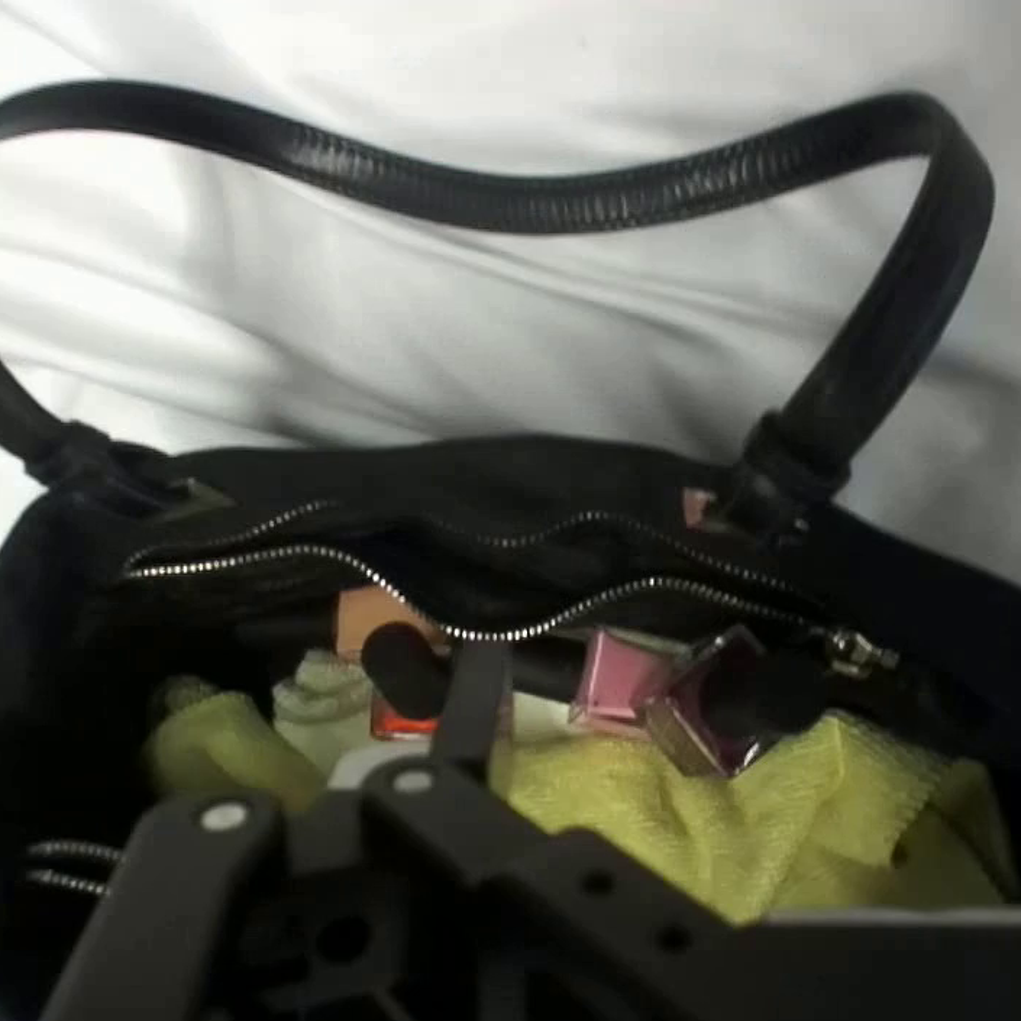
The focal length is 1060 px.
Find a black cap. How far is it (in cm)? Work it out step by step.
Pixel: (406, 668)
Edges: (382, 700), (433, 646)
Span in the image = sqrt((433 - 382)^2 + (700 - 646)^2) = 74 px
Actual span ≈ 2.0 cm
Depth = focal length * actual span / span in the image = 1060 * 2.0 / 74 = 28.6 cm
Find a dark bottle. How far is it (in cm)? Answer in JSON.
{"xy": [713, 706], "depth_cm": 28.3}
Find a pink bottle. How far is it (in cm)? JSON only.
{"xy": [622, 679], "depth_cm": 29.0}
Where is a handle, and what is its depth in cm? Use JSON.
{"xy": [535, 196], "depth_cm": 27.5}
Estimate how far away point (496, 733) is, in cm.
13.0
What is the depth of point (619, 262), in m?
0.278
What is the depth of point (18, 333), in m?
0.336
